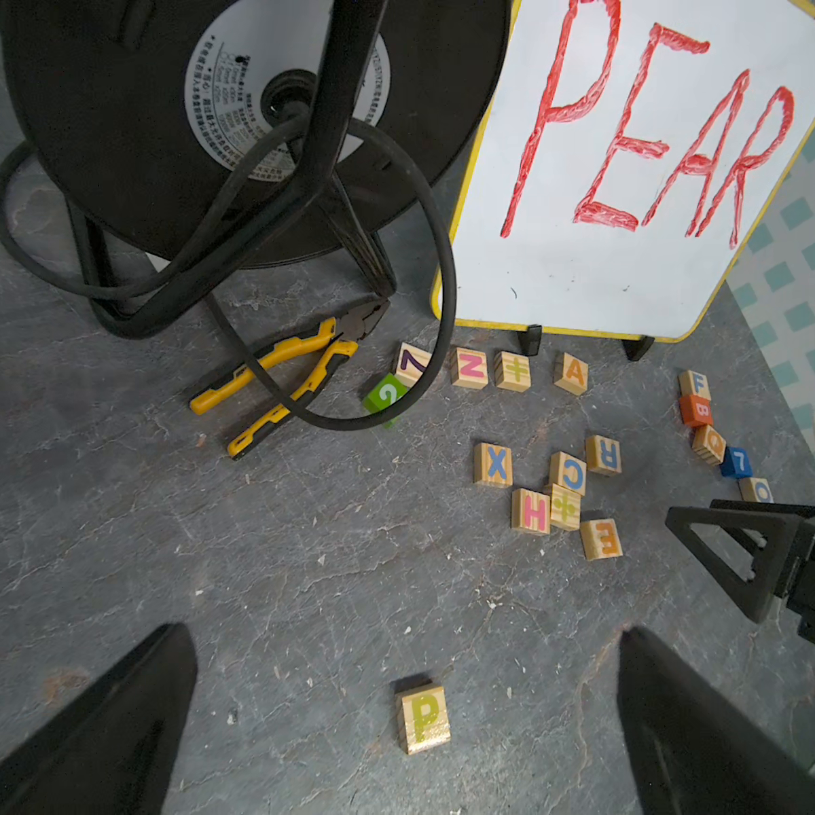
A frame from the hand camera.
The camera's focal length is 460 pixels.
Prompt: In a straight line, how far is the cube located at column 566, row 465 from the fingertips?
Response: 34.1 centimeters.

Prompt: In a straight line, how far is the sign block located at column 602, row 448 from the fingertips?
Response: 38.2 centimeters.

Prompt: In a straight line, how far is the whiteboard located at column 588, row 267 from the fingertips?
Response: 39.7 centimeters.

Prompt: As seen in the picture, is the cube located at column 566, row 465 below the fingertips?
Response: No.

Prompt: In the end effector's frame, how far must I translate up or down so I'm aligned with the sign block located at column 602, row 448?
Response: Down: 14.6 centimeters.

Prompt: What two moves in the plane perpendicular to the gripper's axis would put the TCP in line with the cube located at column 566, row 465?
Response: Right: 14.5 centimeters, down: 14.6 centimeters.

